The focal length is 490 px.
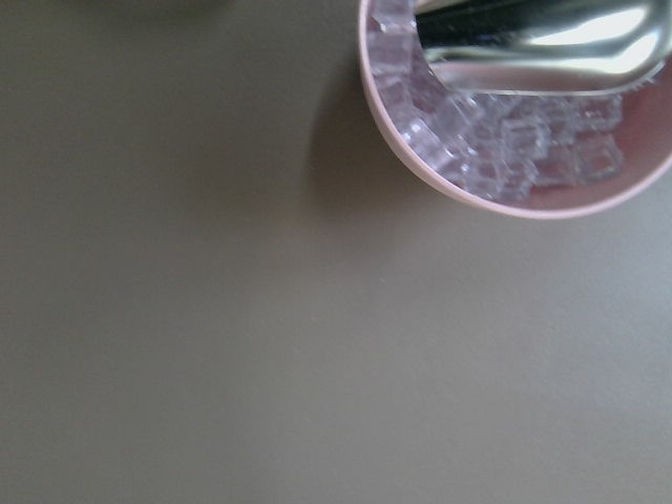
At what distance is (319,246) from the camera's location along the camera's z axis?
1.109ft

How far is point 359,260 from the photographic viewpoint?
0.34m

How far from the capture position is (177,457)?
12.77 inches

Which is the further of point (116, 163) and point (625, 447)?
point (625, 447)

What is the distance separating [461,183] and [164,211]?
19.5 centimetres

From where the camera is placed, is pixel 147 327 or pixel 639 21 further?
pixel 147 327

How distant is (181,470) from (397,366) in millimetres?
162

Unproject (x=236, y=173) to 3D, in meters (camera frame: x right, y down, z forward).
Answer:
(-0.069, -0.053, 0.333)

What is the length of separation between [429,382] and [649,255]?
0.19 m

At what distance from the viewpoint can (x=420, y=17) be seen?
0.869ft

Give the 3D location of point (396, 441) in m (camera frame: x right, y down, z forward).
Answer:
(0.042, 0.134, 0.341)

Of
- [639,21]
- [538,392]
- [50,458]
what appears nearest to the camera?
[639,21]

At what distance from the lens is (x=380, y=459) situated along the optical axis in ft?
1.11

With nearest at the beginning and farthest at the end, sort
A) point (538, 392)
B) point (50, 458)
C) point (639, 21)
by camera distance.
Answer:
point (639, 21), point (50, 458), point (538, 392)

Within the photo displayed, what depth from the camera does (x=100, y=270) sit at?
32.1cm

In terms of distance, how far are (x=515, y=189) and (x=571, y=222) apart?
0.293 ft

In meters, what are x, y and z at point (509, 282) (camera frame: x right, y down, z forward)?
(0.125, 0.024, 0.353)

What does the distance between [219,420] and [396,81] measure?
245mm

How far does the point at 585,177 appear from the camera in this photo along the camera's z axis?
297 mm

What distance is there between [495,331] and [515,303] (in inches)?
0.98

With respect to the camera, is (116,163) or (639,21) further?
(116,163)

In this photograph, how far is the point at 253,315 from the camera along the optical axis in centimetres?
33.2

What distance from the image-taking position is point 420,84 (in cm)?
28.4
